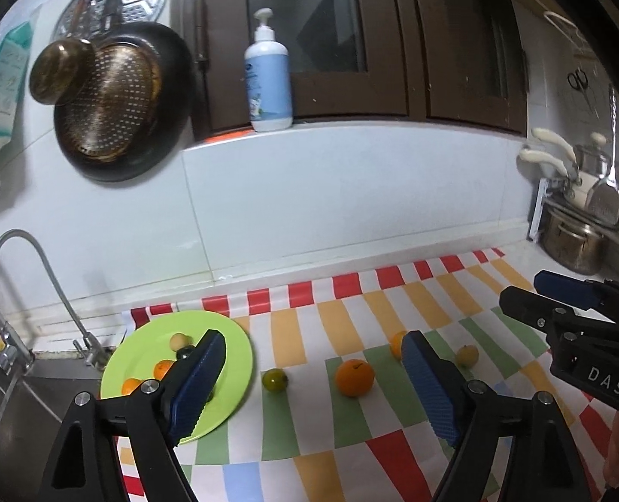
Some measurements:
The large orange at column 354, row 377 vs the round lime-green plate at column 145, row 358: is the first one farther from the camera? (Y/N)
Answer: N
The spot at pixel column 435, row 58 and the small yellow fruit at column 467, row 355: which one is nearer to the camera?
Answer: The small yellow fruit at column 467, row 355
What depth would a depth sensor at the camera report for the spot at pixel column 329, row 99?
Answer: 373 mm
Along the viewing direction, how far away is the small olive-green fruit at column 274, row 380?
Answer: 248 mm
